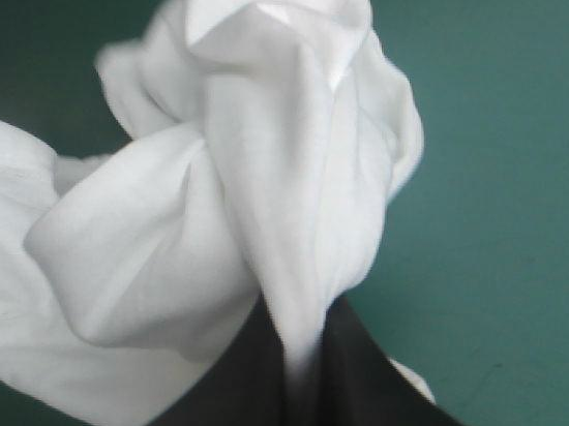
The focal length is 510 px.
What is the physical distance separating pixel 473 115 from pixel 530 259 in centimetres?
8.4

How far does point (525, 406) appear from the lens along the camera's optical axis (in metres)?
0.276

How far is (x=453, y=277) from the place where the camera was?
0.280m

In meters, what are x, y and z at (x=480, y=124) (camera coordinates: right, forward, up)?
(0.109, 0.282, 0.049)

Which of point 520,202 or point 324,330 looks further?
point 520,202

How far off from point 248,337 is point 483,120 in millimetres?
233

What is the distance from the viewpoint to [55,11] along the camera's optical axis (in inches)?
11.93

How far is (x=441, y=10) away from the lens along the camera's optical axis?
28.4 cm

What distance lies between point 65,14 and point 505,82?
257mm

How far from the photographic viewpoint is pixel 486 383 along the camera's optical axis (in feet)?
0.912

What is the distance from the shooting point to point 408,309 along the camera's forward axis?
28.2 cm

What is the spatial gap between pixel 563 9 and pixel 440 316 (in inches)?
7.22

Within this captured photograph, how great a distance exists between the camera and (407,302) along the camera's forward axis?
0.282 meters

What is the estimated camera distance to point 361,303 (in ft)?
0.932

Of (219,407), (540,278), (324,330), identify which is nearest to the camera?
(219,407)

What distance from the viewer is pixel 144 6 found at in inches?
11.62

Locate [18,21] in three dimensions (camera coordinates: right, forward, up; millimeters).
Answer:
(-158, 305, 114)

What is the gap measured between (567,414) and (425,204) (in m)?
0.133

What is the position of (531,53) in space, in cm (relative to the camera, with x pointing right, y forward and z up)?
(13.7, 28.0, 8.9)

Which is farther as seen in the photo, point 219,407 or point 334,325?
point 334,325

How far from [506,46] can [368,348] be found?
249 millimetres

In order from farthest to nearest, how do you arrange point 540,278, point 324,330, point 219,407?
point 540,278 → point 324,330 → point 219,407

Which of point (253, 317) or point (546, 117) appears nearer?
point (253, 317)
